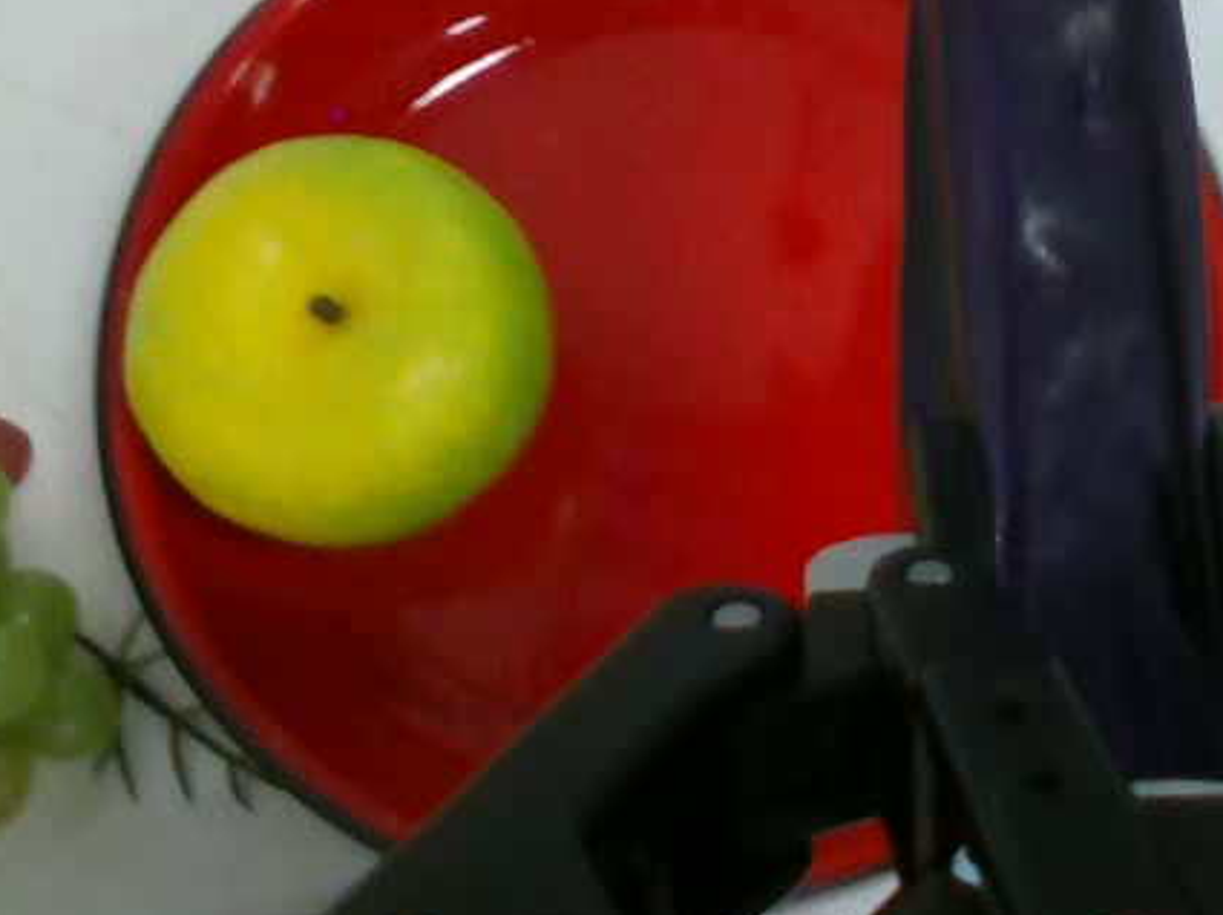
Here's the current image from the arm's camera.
If the camera focused exactly on the long purple eggplant, would the yellow-green fruit @ (338, 340) be blurred because it lies in front of the focus or behind the focus? Return JSON.
Answer: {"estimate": "behind the focus"}
After swapping the long purple eggplant with the yellow-green fruit @ (338, 340), is the yellow-green fruit @ (338, 340) on the left or right side of the long purple eggplant, as seen by the camera? Return JSON.
Answer: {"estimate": "right"}
From the camera's view, which way should the yellow-green fruit @ (338, 340) be slid if it is meant to get closer to the long purple eggplant sideways: right or left? Return JSON.
Answer: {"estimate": "right"}
